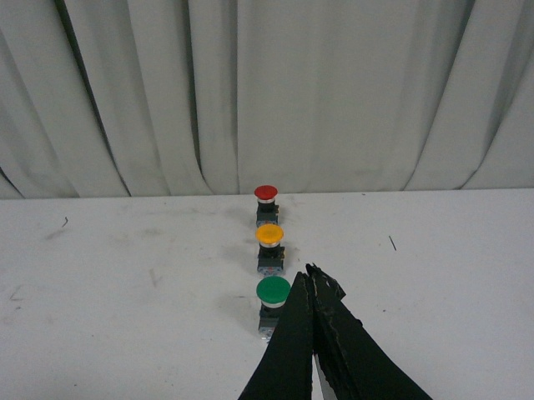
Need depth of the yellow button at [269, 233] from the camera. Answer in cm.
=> 44.5 centimeters.
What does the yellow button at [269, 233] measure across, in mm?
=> 36 millimeters.
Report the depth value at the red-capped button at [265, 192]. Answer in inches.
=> 21.3 inches.
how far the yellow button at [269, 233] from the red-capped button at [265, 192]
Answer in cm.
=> 11.3 centimeters.
